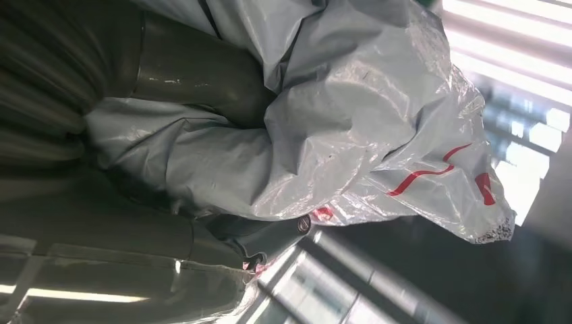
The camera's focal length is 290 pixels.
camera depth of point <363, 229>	31.4 cm
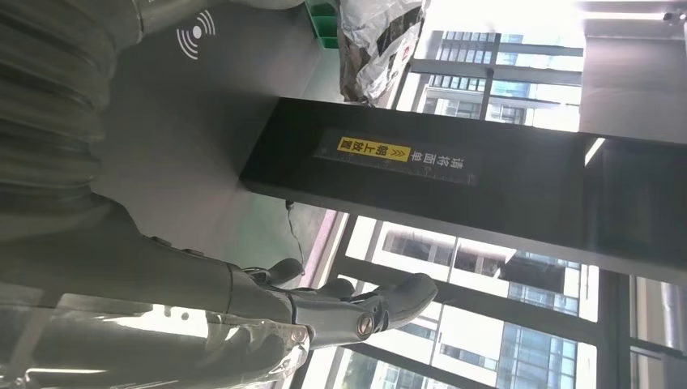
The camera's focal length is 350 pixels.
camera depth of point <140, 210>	31.2 cm
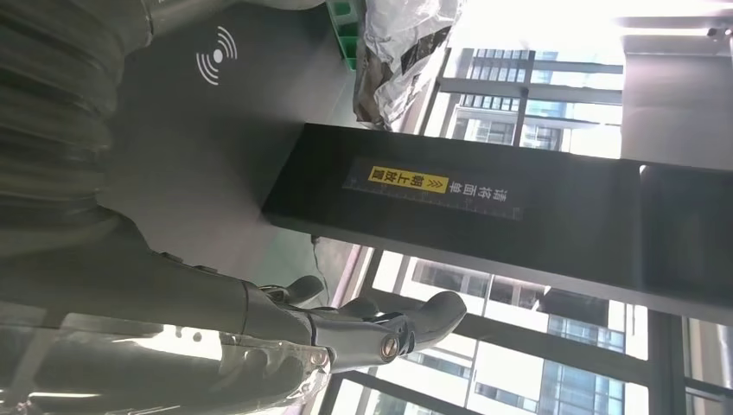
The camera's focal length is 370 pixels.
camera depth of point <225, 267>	39.1 cm
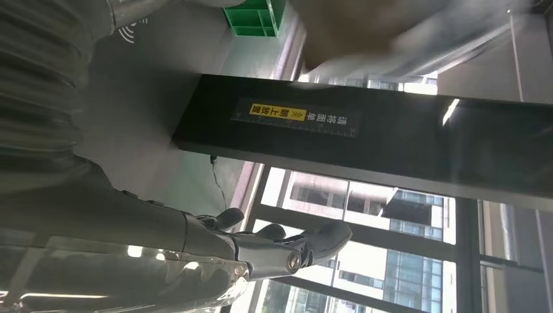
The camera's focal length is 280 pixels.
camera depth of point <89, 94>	29.2 cm
